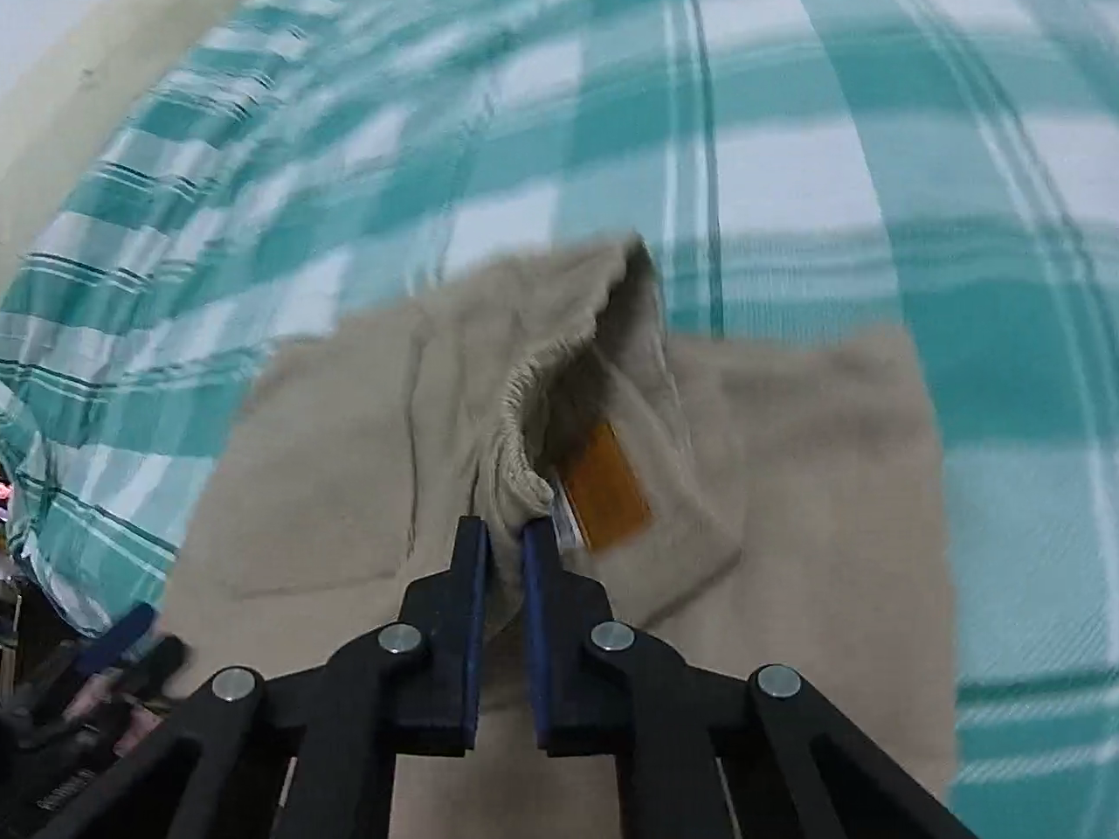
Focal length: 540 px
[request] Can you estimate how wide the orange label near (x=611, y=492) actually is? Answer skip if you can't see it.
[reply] About 2.3 centimetres
